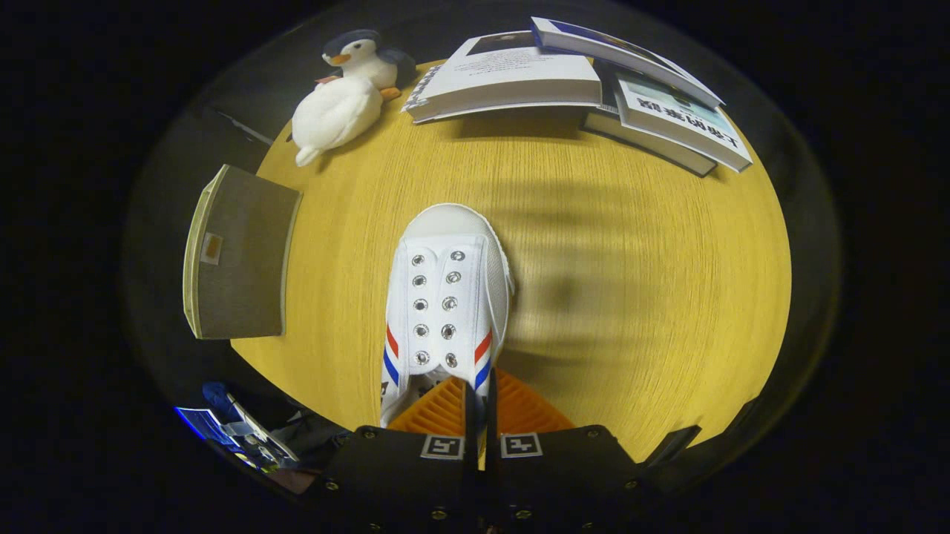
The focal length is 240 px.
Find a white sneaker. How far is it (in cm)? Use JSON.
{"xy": [450, 277], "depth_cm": 13.9}
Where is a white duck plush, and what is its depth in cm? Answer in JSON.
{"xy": [328, 132], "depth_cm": 22.6}
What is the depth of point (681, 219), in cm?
19.2
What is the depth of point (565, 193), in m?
0.223
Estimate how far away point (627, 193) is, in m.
0.209
